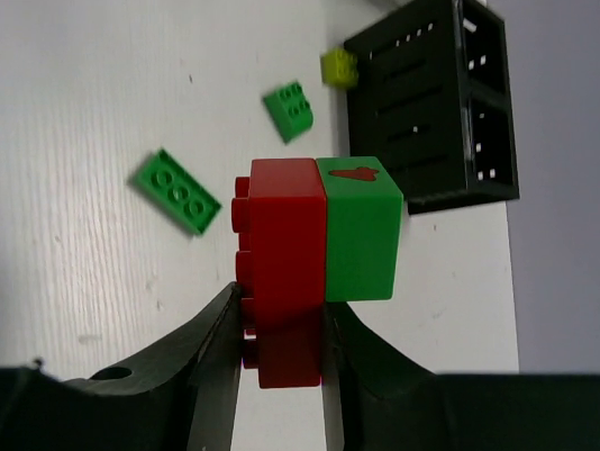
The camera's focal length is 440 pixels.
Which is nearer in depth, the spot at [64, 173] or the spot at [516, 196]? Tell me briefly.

Closer: the spot at [64, 173]

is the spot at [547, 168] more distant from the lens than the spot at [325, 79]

yep

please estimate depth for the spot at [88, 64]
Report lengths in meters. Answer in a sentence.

It's 0.306 metres away.

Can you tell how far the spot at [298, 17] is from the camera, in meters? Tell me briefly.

About 0.447 metres from the camera.

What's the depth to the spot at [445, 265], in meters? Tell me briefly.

Depth: 0.573 metres.

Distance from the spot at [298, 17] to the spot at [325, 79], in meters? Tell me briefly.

Approximately 0.065 metres.

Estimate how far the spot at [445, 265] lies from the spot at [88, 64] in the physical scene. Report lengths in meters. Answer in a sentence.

It comes to 0.459 metres.

